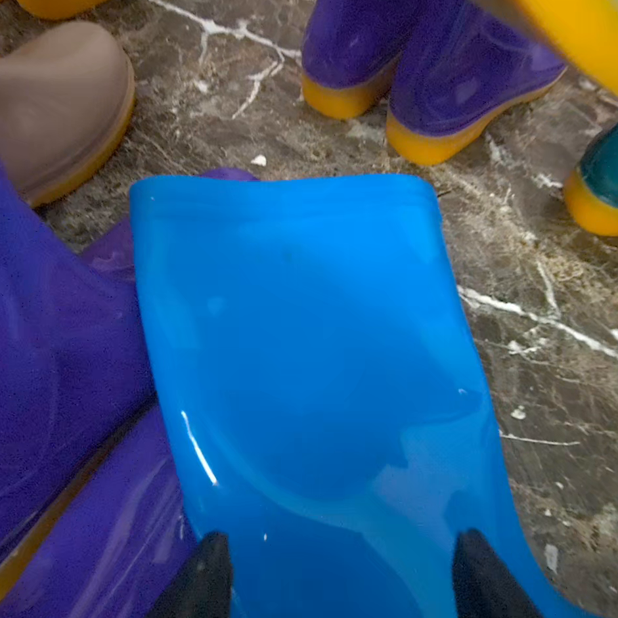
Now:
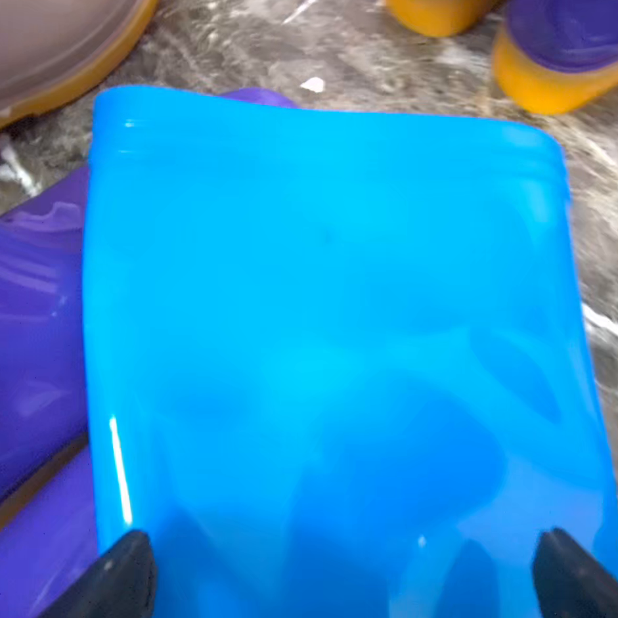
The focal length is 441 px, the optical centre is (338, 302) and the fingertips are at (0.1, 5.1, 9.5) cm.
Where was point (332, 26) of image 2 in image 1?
[268, 118]
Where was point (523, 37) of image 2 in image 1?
[402, 115]
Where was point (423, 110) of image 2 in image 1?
[342, 171]
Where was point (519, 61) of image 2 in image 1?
[403, 131]
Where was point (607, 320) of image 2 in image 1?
[488, 298]
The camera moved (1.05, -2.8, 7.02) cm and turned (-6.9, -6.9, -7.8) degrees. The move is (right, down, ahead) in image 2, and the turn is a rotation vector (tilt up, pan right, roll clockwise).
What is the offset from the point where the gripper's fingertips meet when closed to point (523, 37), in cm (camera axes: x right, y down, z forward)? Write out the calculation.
Match in image 1: (402, 115)
Lens distortion: small, but non-square pixels can throw off triangulation
Estimated depth ≈ 20.7 cm
Right of the camera ≈ 8.7 cm
Down from the camera ≈ -11.6 cm
From the fingertips = (right, down, depth) - fingertips = (8.7, -11.6, 20.7) - (0.1, 5.1, 9.5) = (8.6, -16.7, 11.2) cm
Between the fingers? no
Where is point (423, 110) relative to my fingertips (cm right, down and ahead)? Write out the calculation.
Match in image 1: (342, 171)
Lens distortion: small
Without the rotation = (342, 171) rotated by (6.9, 6.9, 7.8) degrees = (419, 115)
Shift in y = 115 - 110 = 5 px, too small to triangulate
Estimated depth ≈ 23.4 cm
Right of the camera ≈ 4.5 cm
Down from the camera ≈ -9.5 cm
From the fingertips = (right, down, depth) - fingertips = (4.5, -9.5, 23.4) - (0.1, 5.1, 9.5) = (4.4, -14.6, 13.9) cm
Between the fingers? no
